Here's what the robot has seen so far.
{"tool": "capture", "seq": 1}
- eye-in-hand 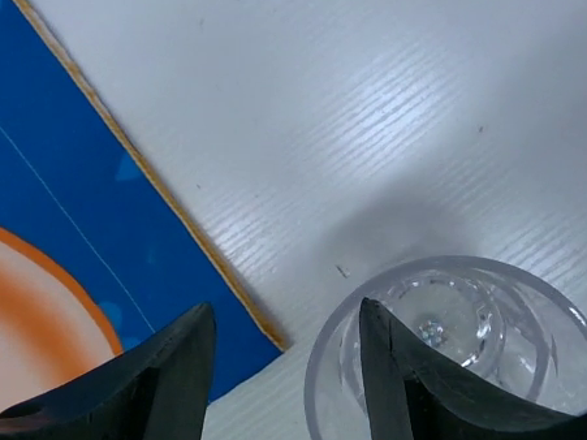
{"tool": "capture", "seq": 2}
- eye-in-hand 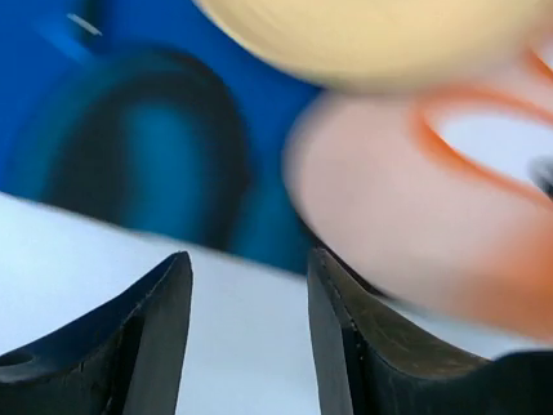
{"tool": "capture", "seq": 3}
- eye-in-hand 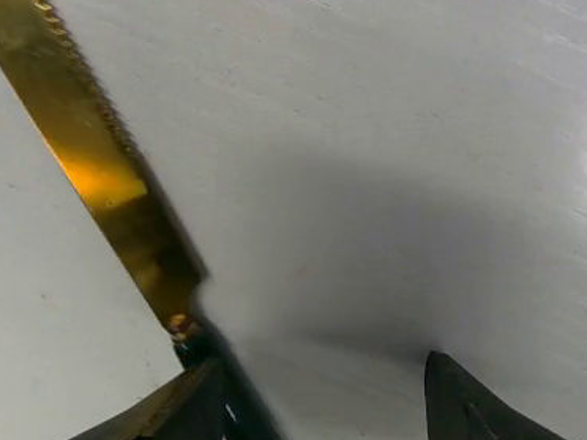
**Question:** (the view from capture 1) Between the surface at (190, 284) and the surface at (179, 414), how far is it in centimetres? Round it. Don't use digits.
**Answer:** fourteen centimetres

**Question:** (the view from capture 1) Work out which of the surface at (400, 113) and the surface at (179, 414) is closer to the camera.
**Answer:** the surface at (179, 414)

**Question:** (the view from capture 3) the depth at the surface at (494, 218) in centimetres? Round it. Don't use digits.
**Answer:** twelve centimetres

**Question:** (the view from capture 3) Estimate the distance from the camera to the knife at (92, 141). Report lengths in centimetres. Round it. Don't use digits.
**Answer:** fourteen centimetres

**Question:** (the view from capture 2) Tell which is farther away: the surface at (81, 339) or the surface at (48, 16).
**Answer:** the surface at (48, 16)

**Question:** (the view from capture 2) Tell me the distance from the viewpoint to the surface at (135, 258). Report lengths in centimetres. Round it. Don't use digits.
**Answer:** twenty-seven centimetres

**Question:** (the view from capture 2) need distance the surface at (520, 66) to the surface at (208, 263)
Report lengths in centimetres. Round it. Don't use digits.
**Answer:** seventeen centimetres

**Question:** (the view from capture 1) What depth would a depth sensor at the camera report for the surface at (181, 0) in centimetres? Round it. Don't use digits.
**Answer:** twenty-three centimetres

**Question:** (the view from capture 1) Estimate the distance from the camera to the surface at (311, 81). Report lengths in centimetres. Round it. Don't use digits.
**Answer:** twenty-three centimetres

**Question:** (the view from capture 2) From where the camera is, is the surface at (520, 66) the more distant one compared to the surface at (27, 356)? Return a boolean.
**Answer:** true

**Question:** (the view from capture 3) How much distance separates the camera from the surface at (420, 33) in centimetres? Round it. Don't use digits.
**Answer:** eleven centimetres

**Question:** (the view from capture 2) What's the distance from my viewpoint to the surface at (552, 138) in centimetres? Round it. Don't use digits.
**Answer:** twenty-one centimetres

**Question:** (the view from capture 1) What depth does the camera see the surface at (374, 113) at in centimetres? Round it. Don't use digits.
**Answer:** twenty-two centimetres

